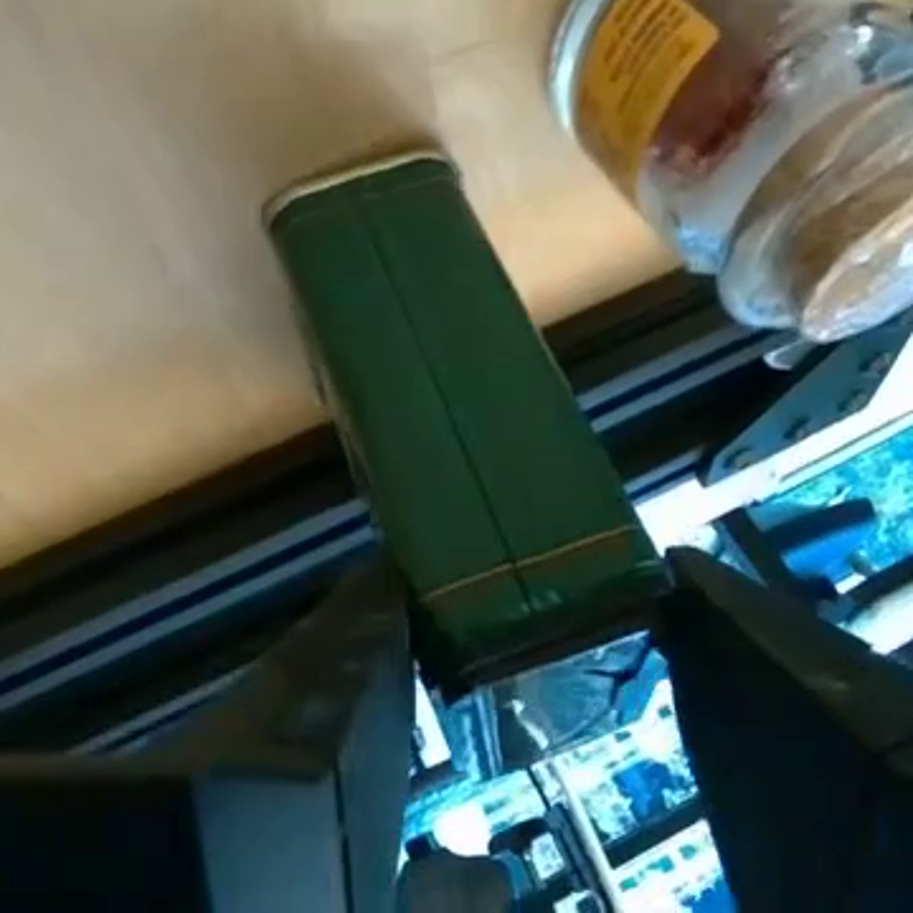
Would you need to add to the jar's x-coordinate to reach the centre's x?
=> no
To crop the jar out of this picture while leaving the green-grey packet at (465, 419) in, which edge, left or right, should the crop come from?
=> right
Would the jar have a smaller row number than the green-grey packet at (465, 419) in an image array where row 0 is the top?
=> yes
